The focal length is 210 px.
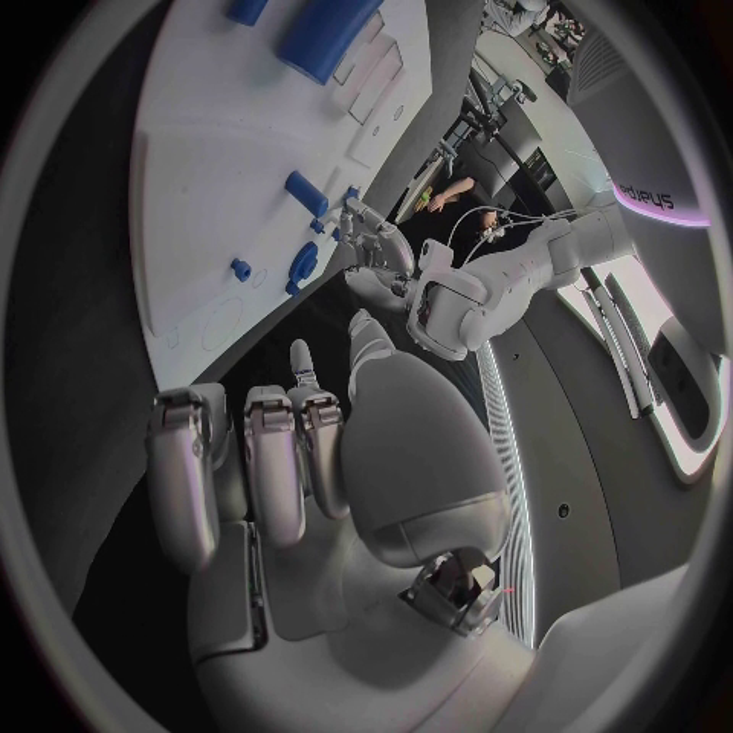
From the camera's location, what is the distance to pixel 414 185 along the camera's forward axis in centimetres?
140.1

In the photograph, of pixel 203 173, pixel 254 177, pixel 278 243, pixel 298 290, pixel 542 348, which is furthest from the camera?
pixel 542 348

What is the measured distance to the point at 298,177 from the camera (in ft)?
0.445

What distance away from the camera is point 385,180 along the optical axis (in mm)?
416

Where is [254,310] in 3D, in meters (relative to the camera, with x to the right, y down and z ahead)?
(-0.150, -0.063, 0.261)

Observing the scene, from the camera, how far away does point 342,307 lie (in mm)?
1050

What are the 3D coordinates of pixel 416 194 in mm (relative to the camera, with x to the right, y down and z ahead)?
(463, -1166, 1468)

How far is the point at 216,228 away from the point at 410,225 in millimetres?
2904

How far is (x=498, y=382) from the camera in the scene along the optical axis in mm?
1908

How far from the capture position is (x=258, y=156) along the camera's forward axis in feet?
0.312

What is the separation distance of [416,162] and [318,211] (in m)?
0.583

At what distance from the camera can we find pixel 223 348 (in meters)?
0.233

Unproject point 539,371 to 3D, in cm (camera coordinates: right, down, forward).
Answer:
(167.0, 3.6, 149.2)

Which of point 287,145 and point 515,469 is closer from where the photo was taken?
point 287,145

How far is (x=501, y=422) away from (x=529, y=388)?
370mm

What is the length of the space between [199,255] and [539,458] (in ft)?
6.135

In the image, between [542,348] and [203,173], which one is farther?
[542,348]

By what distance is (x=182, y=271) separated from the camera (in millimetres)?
94

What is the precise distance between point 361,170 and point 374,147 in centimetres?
3.6

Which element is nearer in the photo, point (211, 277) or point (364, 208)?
point (211, 277)

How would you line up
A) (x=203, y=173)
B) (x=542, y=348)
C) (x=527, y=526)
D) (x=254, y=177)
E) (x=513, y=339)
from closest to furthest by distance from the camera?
(x=203, y=173)
(x=254, y=177)
(x=527, y=526)
(x=542, y=348)
(x=513, y=339)

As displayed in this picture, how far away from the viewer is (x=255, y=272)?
204 mm

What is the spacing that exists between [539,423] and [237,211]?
1.977m
